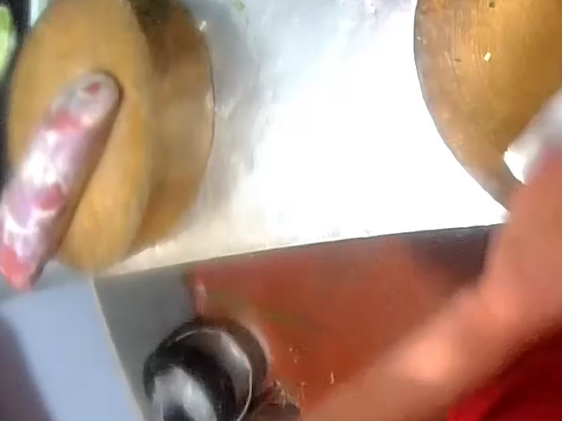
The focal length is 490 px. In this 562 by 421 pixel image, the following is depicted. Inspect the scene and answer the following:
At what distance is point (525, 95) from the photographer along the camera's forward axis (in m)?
0.367

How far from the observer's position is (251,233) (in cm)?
63.7

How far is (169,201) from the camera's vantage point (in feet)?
2.080

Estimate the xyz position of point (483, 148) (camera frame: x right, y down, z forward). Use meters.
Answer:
(0.166, -0.056, 0.391)

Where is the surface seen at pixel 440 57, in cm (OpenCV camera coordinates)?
(12.7, -13.6, 39.9)

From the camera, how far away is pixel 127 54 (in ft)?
1.847

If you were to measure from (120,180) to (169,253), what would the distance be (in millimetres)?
165

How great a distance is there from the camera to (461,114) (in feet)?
1.306

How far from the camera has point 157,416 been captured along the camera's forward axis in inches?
61.90

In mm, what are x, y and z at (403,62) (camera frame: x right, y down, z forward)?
(118, -159, 501)

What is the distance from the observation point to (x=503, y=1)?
36.2 cm

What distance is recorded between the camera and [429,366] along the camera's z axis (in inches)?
13.21

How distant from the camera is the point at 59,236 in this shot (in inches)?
26.68
